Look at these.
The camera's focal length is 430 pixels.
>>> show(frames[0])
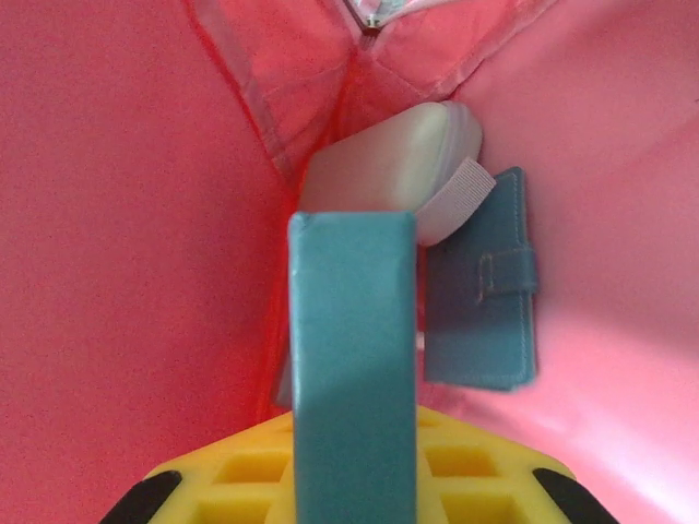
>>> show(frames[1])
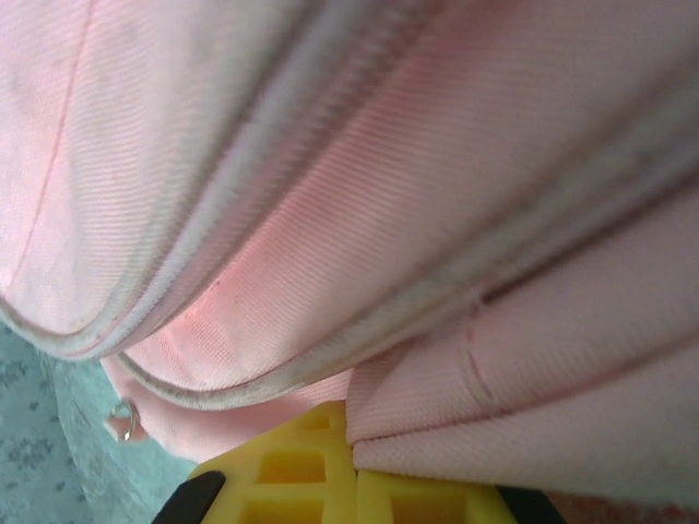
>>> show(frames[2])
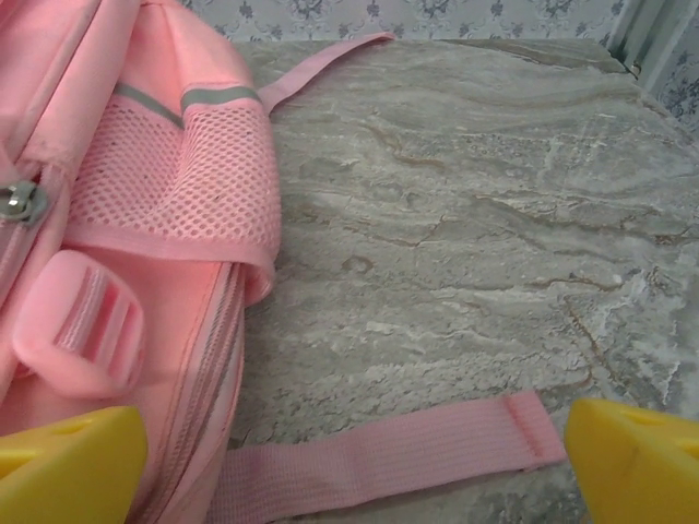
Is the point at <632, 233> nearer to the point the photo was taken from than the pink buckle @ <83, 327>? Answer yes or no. No.
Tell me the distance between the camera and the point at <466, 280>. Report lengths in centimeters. 20.1
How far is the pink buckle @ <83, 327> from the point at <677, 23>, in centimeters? 49.2
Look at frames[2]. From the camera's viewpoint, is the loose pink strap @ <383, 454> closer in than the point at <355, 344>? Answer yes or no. Yes.
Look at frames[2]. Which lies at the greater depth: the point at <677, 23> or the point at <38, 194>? point at <677, 23>
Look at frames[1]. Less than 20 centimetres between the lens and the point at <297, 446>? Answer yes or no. Yes.
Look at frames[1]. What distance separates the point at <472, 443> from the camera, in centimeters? 5.4
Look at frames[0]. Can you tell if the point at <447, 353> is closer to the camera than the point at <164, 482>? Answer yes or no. No.
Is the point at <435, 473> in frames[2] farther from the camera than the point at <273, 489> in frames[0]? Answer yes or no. Yes.
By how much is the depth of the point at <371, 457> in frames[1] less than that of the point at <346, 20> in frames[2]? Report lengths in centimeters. 33.1
